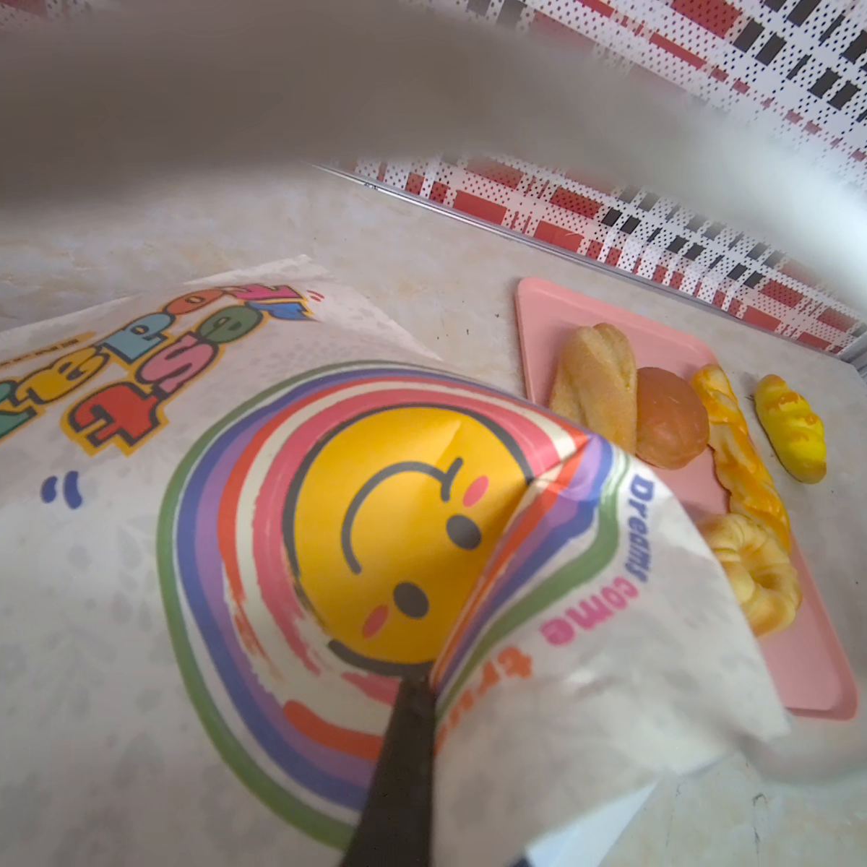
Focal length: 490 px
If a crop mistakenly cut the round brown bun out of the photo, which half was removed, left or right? right
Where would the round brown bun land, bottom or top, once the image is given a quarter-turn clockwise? bottom
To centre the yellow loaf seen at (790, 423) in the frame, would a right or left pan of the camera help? right
